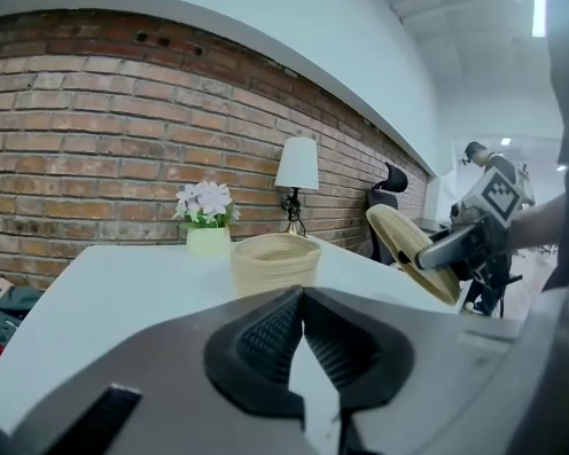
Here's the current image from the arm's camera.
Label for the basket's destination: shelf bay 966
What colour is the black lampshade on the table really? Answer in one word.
White
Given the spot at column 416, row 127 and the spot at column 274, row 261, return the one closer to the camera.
the spot at column 274, row 261
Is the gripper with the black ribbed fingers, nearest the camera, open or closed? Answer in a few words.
Closed, or nearly so.
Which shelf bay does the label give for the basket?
The label gives shelf bay 966 for the basket.
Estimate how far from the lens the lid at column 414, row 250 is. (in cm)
19.5 cm
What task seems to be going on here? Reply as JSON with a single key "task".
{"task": "handling the round lid of a woven basket on a white table"}
